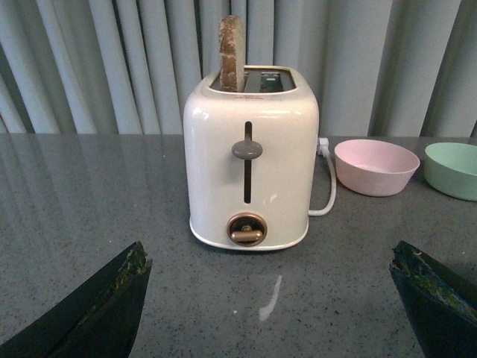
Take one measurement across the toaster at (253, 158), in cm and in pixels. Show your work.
Actual size ≈ 11.7 cm
Opposite edges: (185, 158), (314, 158)
Apparent size = 314 − 185 = 129 px
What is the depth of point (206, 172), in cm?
26.4
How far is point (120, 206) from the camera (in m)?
0.392
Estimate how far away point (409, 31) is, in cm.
53.8
